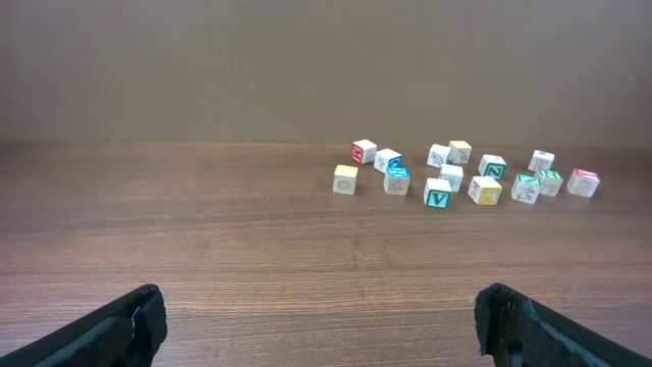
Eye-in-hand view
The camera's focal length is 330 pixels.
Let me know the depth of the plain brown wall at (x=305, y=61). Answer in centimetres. About 56.0 cm from the camera.
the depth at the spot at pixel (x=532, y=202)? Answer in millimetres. 475 mm or so.
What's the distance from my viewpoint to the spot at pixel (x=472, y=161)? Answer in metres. Roughly 0.588 m from the viewpoint.
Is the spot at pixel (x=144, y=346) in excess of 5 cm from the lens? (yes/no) yes
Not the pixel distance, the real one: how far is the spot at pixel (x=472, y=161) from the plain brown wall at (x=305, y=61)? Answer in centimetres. Roughly 34.1 cm in a straight line.
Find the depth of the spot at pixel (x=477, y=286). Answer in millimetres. 332 mm.
